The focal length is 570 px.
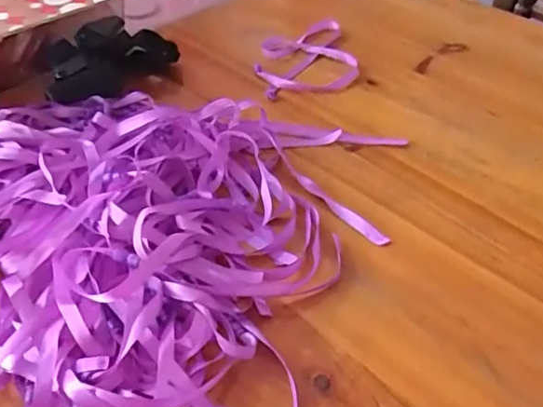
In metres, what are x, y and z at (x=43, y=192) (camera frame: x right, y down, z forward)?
(-0.177, -0.008, 0.449)

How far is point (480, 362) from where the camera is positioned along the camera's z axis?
356mm

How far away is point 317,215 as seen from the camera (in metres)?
0.45

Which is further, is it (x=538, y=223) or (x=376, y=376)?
(x=538, y=223)

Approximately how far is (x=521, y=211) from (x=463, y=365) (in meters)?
0.17

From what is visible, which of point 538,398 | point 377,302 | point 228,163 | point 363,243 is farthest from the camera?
point 228,163

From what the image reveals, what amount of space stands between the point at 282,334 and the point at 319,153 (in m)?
0.20

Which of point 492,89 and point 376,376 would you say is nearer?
point 376,376

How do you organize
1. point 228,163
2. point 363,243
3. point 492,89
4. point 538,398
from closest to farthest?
1. point 538,398
2. point 363,243
3. point 228,163
4. point 492,89

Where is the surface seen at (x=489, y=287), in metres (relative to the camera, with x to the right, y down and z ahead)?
(0.157, 0.060, 0.399)

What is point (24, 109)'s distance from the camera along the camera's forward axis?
1.760ft

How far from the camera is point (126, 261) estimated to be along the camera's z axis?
39.0 cm

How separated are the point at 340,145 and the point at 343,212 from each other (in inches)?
3.53

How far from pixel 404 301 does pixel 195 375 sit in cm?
15.0

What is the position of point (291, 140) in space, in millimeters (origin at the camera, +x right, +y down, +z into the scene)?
(19, -60, 536)

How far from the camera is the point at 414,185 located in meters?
0.49

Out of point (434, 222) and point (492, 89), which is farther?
point (492, 89)

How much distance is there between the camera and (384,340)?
369 mm

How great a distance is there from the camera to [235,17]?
28.10 inches

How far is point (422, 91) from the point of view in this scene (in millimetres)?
582

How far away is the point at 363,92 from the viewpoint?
59.3 cm

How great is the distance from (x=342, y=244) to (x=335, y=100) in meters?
0.21

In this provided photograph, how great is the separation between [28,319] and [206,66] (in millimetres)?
358
